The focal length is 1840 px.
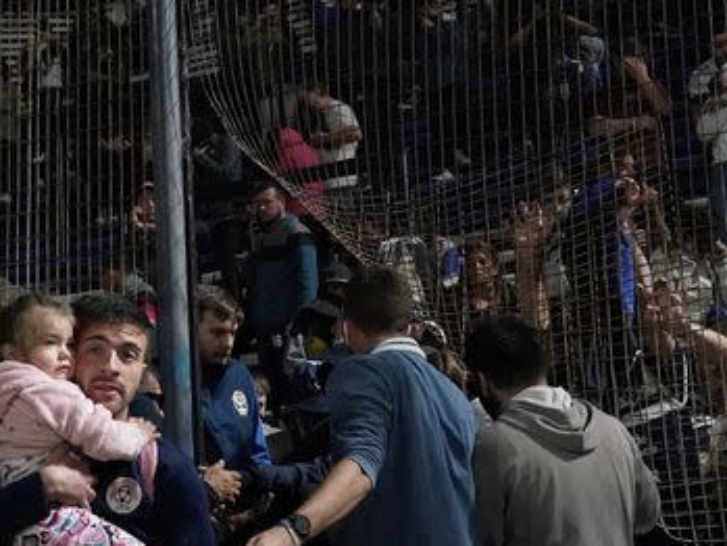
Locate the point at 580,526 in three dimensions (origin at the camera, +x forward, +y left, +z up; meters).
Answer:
(4.71, -0.55, -0.64)

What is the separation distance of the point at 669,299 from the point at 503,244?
1.65 feet

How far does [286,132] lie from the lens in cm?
544

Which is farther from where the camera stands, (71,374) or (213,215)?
(213,215)

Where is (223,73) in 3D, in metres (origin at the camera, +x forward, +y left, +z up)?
(5.49, 0.42, 0.60)

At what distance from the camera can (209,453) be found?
5.43 metres

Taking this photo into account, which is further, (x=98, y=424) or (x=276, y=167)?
(x=276, y=167)

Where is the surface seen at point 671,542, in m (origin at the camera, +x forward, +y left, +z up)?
(5.08, -0.84, -0.74)

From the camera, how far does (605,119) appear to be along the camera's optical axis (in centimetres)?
490

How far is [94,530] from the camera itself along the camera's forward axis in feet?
13.3

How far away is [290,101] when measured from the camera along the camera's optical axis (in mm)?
5399

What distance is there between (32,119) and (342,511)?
76.5 inches

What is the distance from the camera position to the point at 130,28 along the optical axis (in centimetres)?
566

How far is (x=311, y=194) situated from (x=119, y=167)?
64 cm

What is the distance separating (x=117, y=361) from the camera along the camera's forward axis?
175 inches

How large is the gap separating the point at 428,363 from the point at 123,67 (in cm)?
146

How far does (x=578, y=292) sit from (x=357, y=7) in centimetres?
104

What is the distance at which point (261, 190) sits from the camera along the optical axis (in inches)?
219

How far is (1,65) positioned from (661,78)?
86.4 inches

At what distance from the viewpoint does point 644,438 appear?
4975 mm
